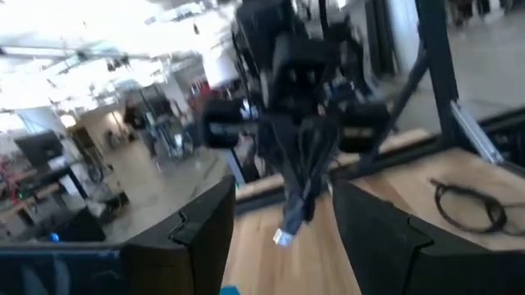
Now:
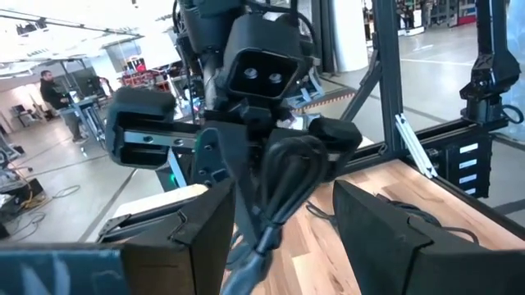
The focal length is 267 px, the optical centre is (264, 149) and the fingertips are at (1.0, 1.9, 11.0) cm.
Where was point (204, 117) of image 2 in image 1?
[261, 112]
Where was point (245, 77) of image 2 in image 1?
[288, 79]
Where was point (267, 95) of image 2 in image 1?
[305, 90]
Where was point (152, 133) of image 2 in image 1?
[228, 125]
